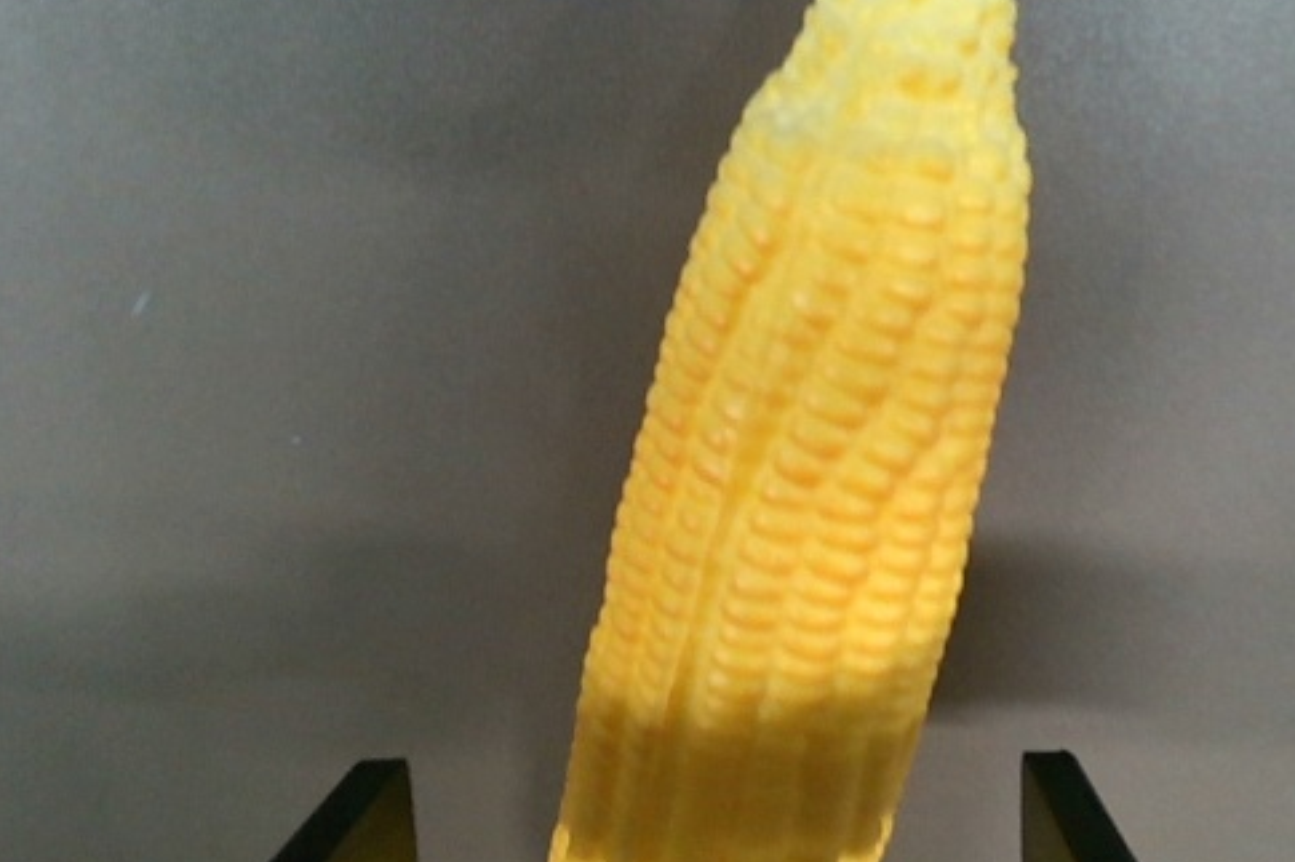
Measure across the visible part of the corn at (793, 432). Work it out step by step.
Physical size ≈ 4.2 cm
Opposite edges: (647, 401), (981, 474)
Size in pixels = √((981 - 647)² + (474 - 401)²) = 342 px
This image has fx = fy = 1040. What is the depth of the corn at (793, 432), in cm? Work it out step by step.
Depth = focal length × physical size / size in pixels = 1040 × 4.2 / 342 = 12.8 cm
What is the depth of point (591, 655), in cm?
14.4
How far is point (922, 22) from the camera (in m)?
0.109
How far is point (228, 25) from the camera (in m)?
0.144
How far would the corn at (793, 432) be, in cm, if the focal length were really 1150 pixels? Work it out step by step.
Depth = focal length × physical size / size in pixels = 1150 × 4.2 / 342 = 14.1 cm
